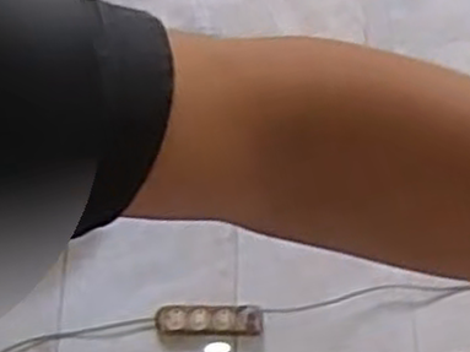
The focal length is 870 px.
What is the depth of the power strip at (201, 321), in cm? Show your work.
Edge pixels: (153, 320), (263, 321)
True size ≈ 17.9 cm
Size in pixels = √((263 − 153)² + (321 − 320)²) = 110 px
Distance = focal length × true size / size in pixels = 870 × 17.9 / 110 = 141.6 cm
